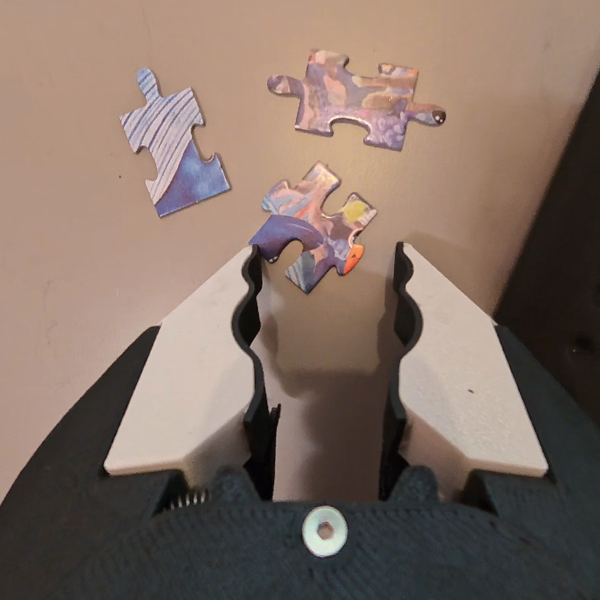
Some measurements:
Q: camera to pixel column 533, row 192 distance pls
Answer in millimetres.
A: 142 mm
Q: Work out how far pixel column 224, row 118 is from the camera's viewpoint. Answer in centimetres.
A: 15.5 cm
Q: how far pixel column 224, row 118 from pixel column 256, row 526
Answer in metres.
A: 0.154 m
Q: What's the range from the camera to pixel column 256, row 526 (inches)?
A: 2.0 in
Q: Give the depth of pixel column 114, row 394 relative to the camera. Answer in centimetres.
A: 7.8 cm
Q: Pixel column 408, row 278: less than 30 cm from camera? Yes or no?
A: yes
